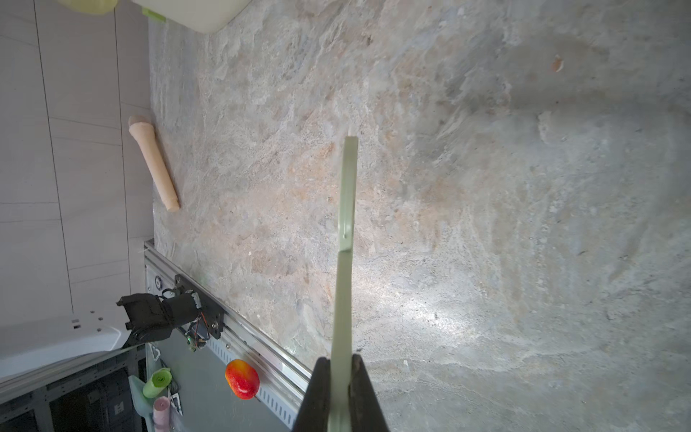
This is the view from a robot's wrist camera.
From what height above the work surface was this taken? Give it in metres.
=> Roughly 0.272 metres.
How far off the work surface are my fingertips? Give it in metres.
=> Roughly 0.202 metres.
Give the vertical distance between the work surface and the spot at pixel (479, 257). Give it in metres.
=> Roughly 0.000 metres.
